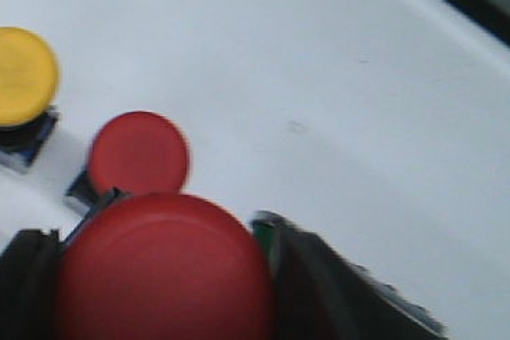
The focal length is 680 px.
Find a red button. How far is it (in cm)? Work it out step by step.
Position in the image: (165, 300)
Edge pixels: (57, 313), (272, 313)
Size in pixels = 272 - 57 = 215 px
Physical size ≈ 3.6 cm
Distance from the camera = focal length × physical size / size in pixels = 680 × 3.6 / 215 = 11.4 cm
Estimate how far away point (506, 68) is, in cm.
38.2
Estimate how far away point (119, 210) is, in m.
0.118
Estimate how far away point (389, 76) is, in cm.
36.6
